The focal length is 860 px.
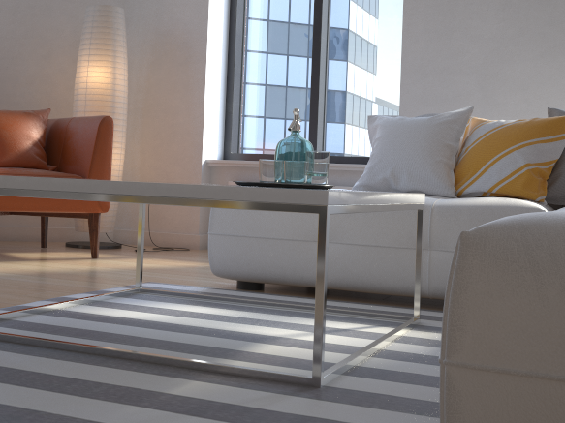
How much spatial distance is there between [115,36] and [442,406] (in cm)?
458

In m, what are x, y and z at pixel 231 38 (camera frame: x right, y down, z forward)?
(-0.36, -1.21, 5.95)

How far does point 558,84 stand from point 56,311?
328cm

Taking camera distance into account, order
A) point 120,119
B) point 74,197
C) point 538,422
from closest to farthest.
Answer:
point 538,422, point 74,197, point 120,119

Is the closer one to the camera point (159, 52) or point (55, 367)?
point (55, 367)

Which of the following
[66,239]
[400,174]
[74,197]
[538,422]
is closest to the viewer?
[538,422]

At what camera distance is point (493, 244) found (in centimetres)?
113

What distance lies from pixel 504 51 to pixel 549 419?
4177 mm

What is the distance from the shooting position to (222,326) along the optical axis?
2.65m

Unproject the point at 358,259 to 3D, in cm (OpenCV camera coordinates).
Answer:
(29, 19, 340)

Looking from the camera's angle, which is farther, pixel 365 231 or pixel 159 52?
pixel 159 52

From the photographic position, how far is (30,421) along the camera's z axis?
1528 millimetres

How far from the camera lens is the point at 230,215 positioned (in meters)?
3.59

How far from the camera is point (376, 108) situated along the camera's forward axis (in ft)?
18.8

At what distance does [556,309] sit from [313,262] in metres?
2.39

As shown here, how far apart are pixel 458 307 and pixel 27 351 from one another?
4.34 feet

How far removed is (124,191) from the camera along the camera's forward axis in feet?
6.87

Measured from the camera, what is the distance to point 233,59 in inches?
234

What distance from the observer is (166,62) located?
575 centimetres

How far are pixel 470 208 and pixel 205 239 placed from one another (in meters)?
2.76

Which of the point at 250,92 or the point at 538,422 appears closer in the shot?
the point at 538,422

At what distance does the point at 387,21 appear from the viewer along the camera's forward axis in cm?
570

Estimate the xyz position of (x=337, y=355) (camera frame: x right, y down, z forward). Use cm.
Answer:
(14, 38, 230)
